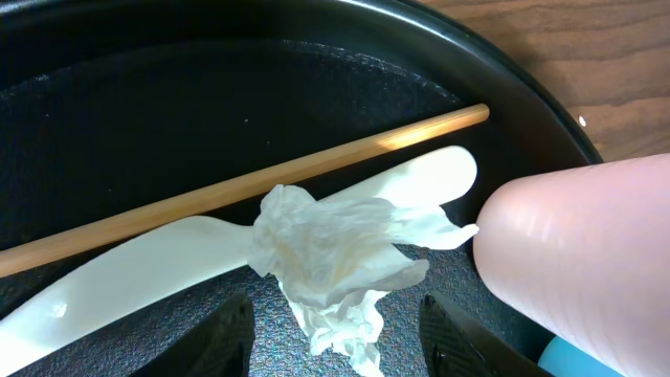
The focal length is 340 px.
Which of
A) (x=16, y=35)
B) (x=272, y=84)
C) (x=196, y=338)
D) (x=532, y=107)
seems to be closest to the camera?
(x=196, y=338)

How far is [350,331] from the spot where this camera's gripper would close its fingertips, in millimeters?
19

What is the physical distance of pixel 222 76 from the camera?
11.6 centimetres

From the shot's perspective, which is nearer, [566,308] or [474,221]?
[566,308]

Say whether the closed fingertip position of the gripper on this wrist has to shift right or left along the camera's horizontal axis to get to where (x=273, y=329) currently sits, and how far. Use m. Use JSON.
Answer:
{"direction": "left", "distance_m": 0.022}

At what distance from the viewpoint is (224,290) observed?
11.8cm

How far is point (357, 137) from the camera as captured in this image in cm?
13.2

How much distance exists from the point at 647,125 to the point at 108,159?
0.894ft

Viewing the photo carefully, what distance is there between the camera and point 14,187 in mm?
98

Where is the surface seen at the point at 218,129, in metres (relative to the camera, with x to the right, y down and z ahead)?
(-0.041, -0.020, 0.116)

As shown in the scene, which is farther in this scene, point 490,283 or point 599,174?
point 490,283

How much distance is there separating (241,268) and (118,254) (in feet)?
0.12

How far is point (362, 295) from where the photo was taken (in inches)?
3.53

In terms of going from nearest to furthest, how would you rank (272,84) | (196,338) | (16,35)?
(196,338)
(16,35)
(272,84)

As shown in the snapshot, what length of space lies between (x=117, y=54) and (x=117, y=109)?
17 millimetres

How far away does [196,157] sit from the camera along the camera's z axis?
0.374 feet

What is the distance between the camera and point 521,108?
14.3 cm

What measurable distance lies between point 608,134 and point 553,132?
7.3 cm

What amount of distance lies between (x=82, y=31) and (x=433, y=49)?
11.5 centimetres

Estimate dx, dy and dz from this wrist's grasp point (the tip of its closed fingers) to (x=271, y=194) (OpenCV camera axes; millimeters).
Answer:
(-19, -32, 7)

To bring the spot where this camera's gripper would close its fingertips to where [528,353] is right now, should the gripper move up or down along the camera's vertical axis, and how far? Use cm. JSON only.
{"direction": "down", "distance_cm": 4.6}

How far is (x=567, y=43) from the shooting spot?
17.8 cm

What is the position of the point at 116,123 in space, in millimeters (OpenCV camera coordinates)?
(-69, -21, 106)

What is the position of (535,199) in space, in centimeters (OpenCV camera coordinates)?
(7.1, 0.4, 12.1)

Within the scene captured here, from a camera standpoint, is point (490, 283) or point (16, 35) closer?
point (16, 35)

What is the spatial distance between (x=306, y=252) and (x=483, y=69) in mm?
102

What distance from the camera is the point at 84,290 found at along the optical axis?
0.10m
